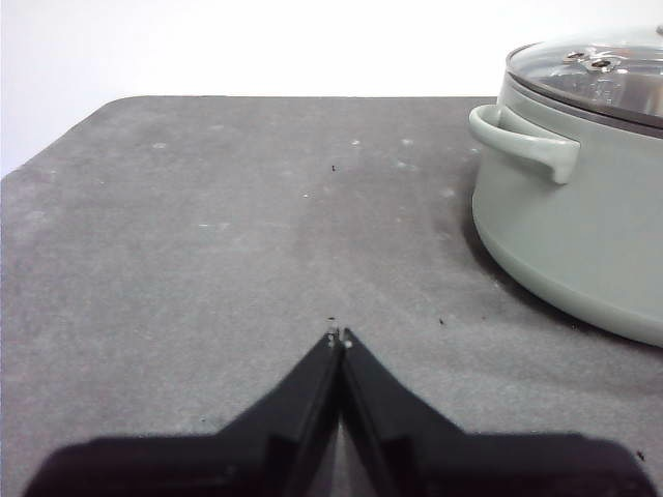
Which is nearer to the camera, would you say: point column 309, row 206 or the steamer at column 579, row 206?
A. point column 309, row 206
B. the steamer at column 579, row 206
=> B.
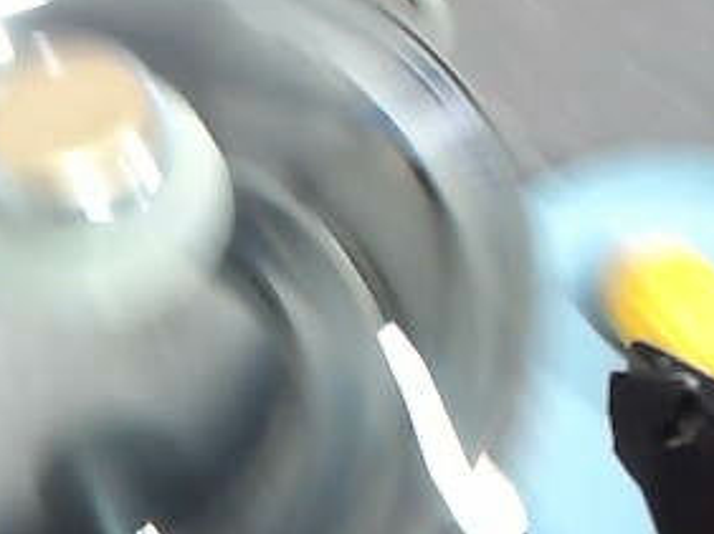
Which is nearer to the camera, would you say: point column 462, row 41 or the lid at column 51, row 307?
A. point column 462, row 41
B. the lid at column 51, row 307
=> B.
